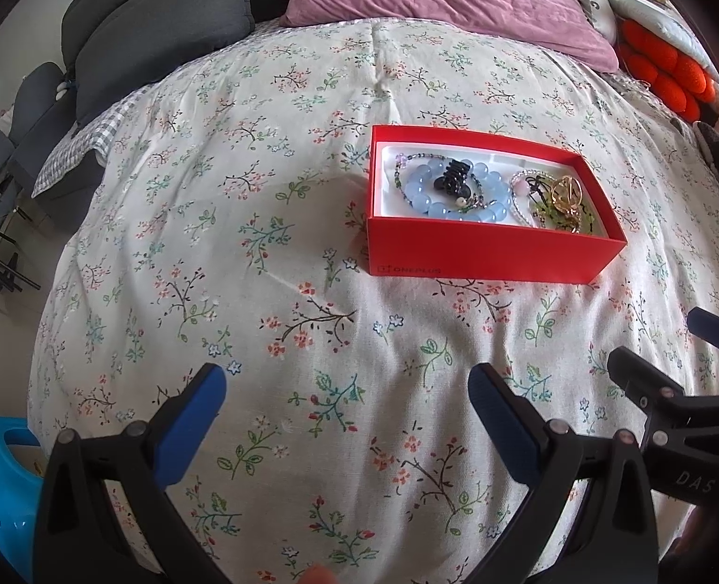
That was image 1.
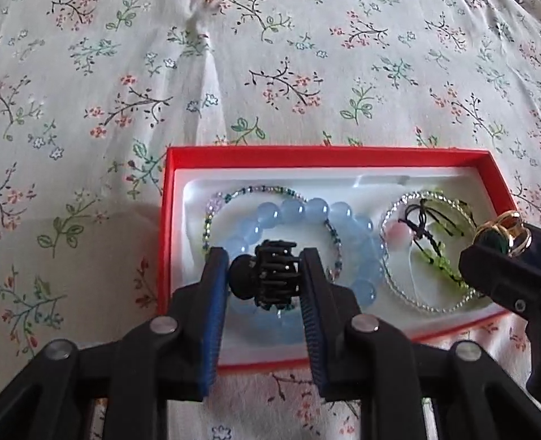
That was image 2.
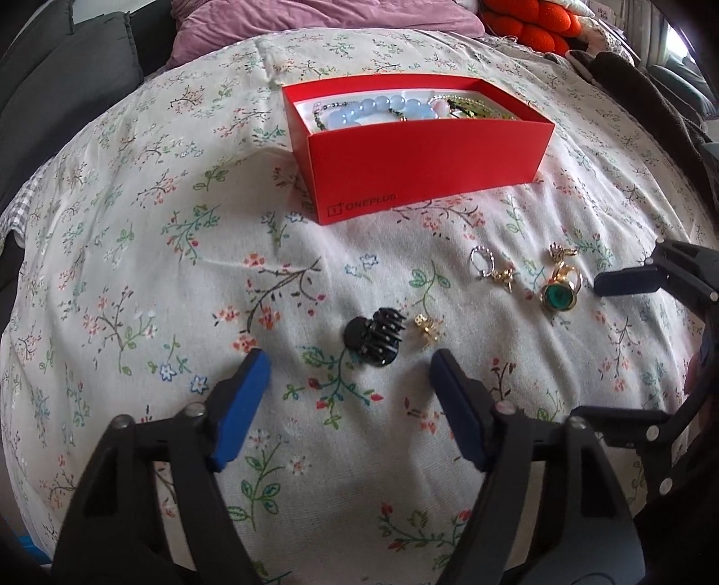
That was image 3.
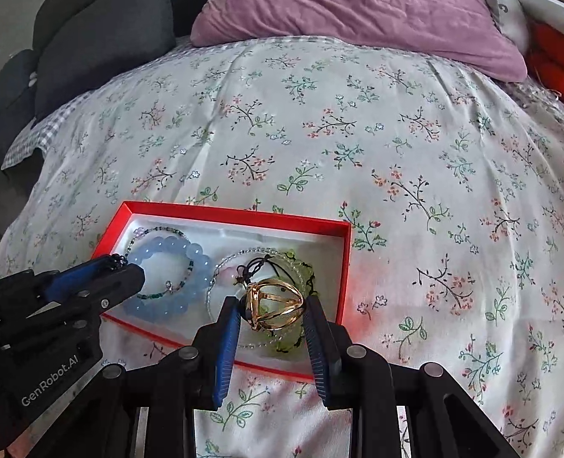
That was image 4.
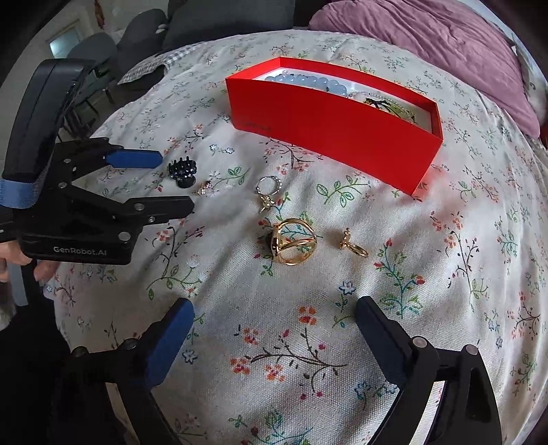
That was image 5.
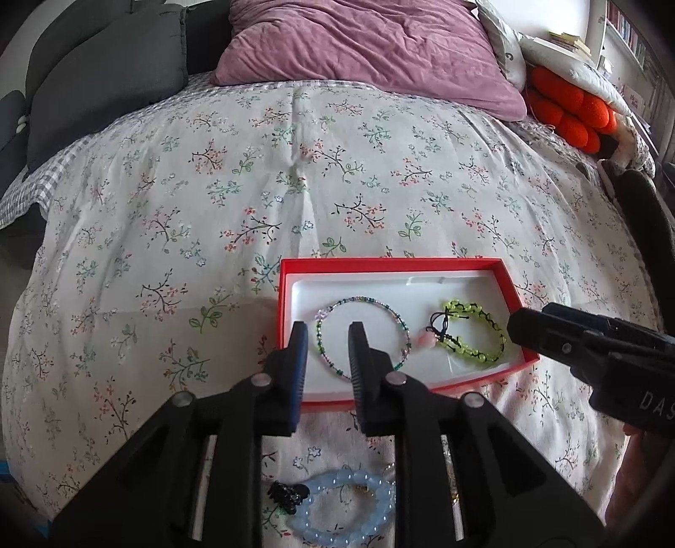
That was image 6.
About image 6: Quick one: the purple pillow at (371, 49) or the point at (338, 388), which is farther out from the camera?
purple pillow at (371, 49)
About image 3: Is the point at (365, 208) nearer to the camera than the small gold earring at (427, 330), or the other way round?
small gold earring at (427, 330)
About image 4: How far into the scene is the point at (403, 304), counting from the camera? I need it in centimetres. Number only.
16.9
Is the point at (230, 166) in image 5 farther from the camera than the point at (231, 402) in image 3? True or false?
true
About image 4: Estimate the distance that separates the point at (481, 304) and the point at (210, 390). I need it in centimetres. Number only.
20.2
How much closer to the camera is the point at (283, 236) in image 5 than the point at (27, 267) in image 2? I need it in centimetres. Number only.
2.3
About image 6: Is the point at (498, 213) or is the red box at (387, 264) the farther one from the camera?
point at (498, 213)
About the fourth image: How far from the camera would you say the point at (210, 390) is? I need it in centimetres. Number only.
6.1
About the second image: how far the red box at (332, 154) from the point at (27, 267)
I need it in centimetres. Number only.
17.1
